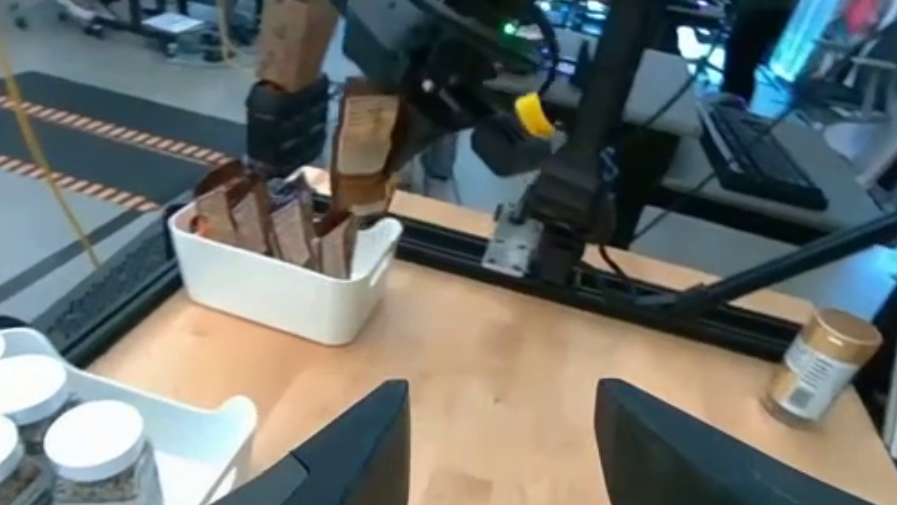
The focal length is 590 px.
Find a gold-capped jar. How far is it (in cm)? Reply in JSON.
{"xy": [818, 359], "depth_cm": 53.7}
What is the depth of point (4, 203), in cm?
217.4
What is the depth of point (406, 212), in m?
0.795
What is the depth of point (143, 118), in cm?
300.6
